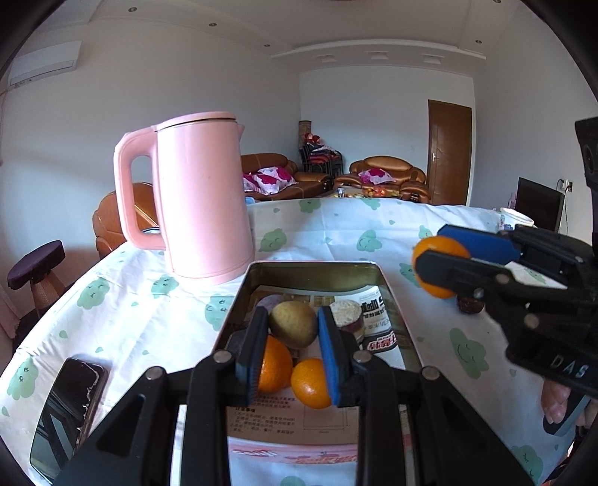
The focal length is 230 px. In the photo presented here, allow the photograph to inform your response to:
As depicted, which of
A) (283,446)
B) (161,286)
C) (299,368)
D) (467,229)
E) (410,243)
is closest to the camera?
(283,446)

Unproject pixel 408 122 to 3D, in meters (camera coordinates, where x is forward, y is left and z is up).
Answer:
(3.274, -2.130, 2.446)

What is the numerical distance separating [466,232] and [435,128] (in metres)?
4.53

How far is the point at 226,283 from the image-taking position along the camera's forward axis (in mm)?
305

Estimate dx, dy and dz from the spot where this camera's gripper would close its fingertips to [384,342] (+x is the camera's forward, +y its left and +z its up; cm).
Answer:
(6.4, -8.8, -4.8)

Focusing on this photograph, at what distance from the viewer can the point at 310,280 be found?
0.893 ft

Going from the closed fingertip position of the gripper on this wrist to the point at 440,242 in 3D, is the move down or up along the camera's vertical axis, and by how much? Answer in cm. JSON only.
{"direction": "up", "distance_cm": 4.2}

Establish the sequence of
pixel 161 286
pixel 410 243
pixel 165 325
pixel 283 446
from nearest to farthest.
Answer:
1. pixel 283 446
2. pixel 165 325
3. pixel 161 286
4. pixel 410 243

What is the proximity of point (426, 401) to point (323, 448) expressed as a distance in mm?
67

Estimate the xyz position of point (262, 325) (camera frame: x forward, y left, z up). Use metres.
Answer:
(0.102, 0.014, -0.032)

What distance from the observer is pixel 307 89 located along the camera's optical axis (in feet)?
12.65

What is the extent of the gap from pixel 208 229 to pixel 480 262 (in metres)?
0.28

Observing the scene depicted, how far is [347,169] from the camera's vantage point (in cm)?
418.7

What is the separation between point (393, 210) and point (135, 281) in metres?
0.51

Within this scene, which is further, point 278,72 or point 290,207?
point 278,72

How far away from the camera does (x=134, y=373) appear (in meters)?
0.16

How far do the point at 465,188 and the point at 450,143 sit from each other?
0.88 meters

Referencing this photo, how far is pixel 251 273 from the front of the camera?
26.0 cm

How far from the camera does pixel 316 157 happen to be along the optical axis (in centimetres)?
390.1

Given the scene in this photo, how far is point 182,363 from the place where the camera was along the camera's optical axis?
0.592 feet

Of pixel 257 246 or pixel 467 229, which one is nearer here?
pixel 467 229

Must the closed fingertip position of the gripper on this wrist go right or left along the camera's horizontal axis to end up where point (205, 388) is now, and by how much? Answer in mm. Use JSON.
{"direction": "left", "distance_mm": 27}

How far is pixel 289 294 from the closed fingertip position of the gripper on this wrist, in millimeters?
143

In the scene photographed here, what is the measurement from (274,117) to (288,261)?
411.6 cm

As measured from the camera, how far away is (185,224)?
268mm

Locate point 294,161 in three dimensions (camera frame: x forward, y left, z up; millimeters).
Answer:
(4273, -34, 1867)

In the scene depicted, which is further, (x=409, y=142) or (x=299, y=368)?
(x=409, y=142)
